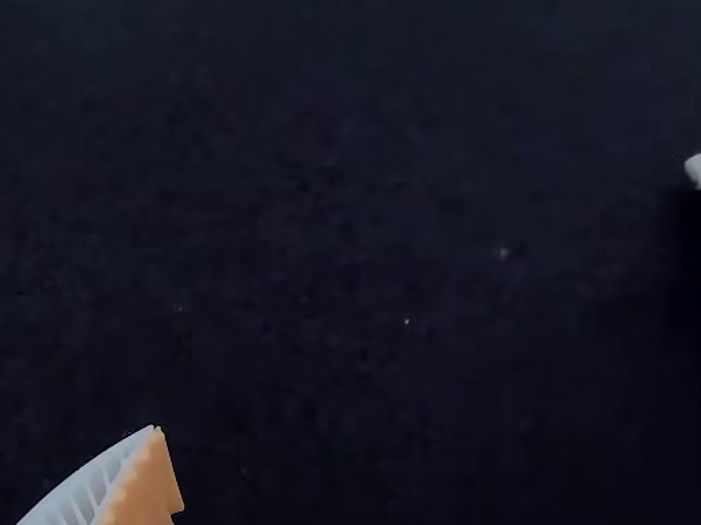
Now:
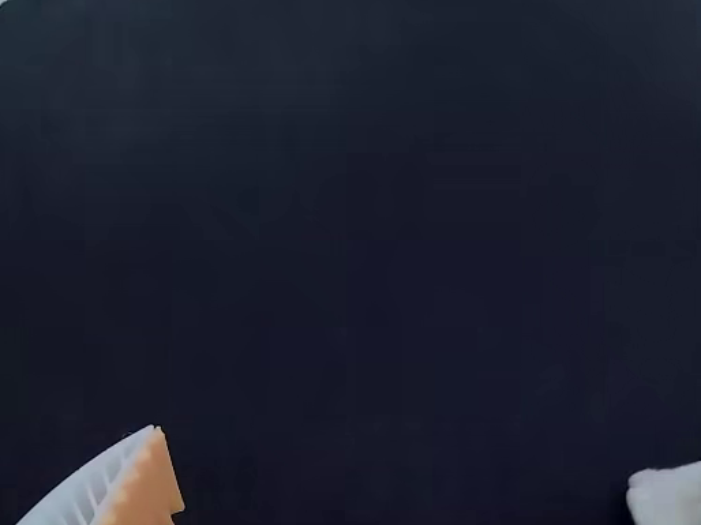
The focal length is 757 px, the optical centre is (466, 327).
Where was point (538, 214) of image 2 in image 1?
out of view
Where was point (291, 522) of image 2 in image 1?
[232, 185]
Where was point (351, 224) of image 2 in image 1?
out of view
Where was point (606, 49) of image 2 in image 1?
out of view
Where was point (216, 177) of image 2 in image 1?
out of view
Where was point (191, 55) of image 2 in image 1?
out of view
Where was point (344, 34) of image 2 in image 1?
out of view
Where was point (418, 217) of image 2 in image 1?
out of view
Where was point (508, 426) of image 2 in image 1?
[524, 88]
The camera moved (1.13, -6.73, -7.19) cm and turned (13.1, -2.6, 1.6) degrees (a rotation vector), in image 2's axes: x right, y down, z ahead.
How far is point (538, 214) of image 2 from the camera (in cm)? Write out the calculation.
In image 1: out of view, so can't triangulate
Estimated depth ~ 42.7 cm
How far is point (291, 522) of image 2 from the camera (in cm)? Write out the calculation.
In image 1: (232, 185)
Lens distortion: too large to triangulate
Estimated depth ~ 27.7 cm
